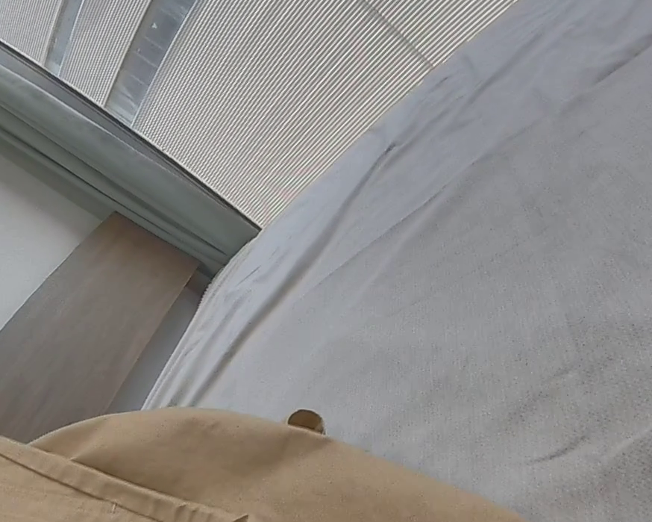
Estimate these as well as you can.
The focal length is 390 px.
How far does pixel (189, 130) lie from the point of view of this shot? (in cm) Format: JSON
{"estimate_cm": 131.2}

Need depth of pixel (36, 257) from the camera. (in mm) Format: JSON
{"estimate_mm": 1119}

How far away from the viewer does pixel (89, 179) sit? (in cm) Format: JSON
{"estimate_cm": 124.7}

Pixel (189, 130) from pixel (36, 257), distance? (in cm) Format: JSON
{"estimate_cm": 68.7}

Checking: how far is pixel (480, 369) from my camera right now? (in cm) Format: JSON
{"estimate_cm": 21.1}

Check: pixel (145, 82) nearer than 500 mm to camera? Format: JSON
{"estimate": false}

